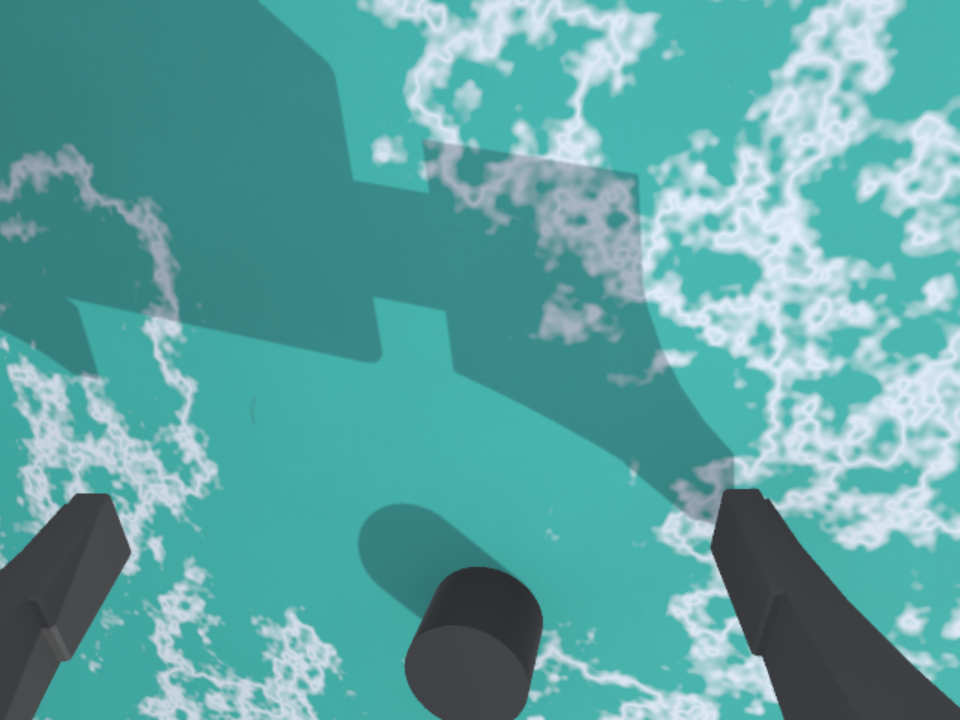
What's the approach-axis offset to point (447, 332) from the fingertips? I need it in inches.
Approx. 1 in
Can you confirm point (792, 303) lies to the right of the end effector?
Yes
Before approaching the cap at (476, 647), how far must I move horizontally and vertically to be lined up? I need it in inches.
Right by 0 in, down by 1 in
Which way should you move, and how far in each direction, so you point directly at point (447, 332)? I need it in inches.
Right by 0 in, up by 1 in
